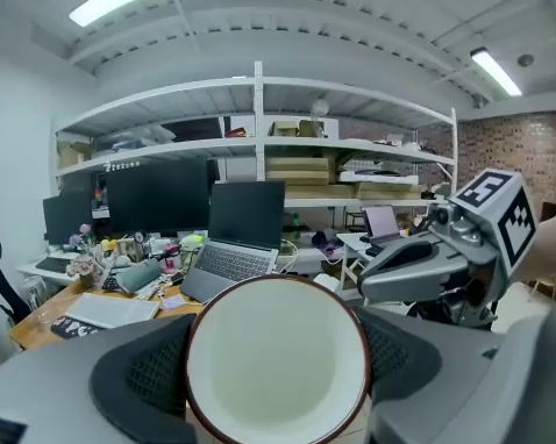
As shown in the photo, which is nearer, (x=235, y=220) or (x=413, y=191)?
(x=235, y=220)

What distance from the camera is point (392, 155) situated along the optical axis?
1.321 m

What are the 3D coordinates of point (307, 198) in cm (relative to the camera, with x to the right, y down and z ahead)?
(21.2, -17.1, 124.6)

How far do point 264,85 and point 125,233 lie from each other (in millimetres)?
1294

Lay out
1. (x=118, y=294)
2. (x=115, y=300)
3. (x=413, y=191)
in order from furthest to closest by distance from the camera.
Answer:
(x=413, y=191) > (x=118, y=294) > (x=115, y=300)

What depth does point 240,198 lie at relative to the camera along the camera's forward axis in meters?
0.672

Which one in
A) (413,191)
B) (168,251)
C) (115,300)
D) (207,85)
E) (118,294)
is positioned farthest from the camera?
(413,191)

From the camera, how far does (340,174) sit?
1.308 m

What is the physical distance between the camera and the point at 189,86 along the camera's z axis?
941 mm

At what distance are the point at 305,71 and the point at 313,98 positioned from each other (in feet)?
3.057

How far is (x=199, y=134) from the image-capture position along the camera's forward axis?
3092 mm

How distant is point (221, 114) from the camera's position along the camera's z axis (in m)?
1.534

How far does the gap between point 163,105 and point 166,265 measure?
4.187 ft

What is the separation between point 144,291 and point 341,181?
1390mm

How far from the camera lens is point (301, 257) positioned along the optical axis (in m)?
1.332

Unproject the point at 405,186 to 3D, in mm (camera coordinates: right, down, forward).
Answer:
(1062, -301, 1284)

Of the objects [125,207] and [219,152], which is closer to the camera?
[125,207]

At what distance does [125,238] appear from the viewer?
76.8 cm

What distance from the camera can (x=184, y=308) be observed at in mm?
523

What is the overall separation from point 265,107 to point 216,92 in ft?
1.703

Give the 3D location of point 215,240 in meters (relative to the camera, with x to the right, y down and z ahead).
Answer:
(-0.262, 0.076, 0.713)

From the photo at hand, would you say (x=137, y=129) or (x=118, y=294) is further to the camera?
(x=137, y=129)

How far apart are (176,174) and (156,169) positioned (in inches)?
4.48
